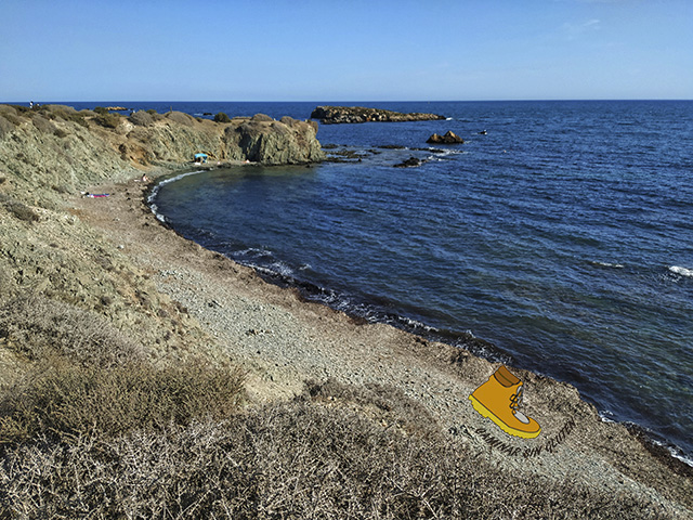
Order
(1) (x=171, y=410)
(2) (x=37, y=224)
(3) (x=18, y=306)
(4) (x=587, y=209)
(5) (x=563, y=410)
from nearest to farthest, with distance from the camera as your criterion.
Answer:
(1) (x=171, y=410)
(3) (x=18, y=306)
(5) (x=563, y=410)
(2) (x=37, y=224)
(4) (x=587, y=209)

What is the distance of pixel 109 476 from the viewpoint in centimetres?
507

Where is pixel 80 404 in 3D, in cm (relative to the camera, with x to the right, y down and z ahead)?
(-432, 235, 634)

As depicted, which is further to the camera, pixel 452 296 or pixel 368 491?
pixel 452 296

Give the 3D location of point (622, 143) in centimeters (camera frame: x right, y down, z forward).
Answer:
(5588, -2360, 7906)

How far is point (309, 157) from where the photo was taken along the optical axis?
6619 cm

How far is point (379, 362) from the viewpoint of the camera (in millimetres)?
16859

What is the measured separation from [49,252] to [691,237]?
40773 millimetres

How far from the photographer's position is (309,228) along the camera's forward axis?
114ft

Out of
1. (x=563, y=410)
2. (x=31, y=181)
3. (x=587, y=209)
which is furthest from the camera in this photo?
(x=587, y=209)

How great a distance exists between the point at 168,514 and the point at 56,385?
345cm

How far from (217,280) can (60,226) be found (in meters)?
8.31

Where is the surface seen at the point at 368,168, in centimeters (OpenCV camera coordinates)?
(348, -1433, 6106)

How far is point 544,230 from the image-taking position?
32.6 m

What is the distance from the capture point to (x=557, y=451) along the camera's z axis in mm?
13023

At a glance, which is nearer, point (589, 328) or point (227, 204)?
point (589, 328)

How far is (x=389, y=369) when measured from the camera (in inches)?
643

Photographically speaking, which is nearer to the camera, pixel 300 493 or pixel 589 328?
pixel 300 493

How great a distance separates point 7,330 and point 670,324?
26640mm

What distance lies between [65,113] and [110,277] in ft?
160

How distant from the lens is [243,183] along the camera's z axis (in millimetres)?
50969

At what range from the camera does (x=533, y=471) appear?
1166cm

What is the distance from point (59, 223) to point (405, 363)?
19435 millimetres
